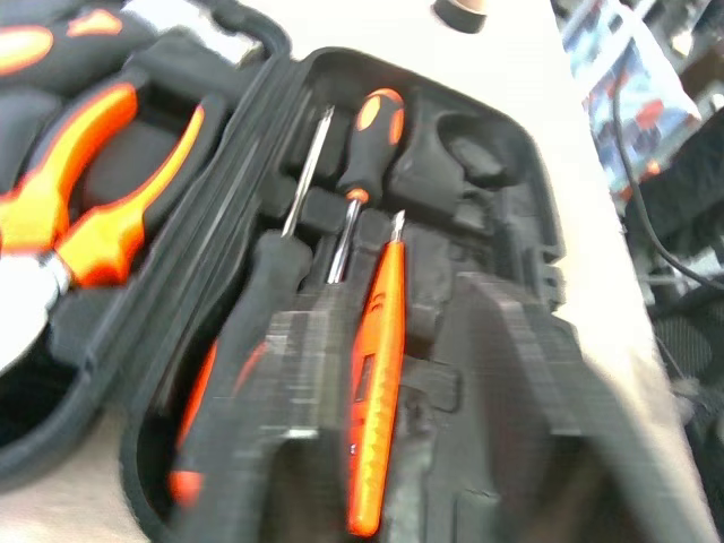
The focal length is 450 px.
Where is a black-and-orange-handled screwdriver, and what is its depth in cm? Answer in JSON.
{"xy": [376, 136], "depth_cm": 21.3}
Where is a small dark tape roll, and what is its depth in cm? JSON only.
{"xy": [468, 22], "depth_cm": 36.2}
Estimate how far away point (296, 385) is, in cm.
6.1
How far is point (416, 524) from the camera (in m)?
0.128
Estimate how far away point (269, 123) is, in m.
0.191
